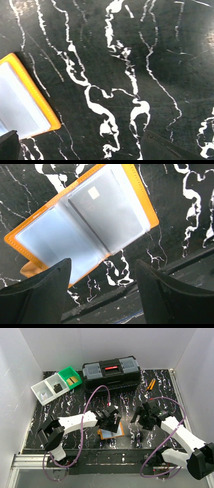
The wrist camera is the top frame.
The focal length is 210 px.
| left or right from the fingertips to the card holder @ (x=1, y=103) | left |
| remaining stroke from the jaw tips to the card holder @ (x=1, y=103) | 3.8 inches |
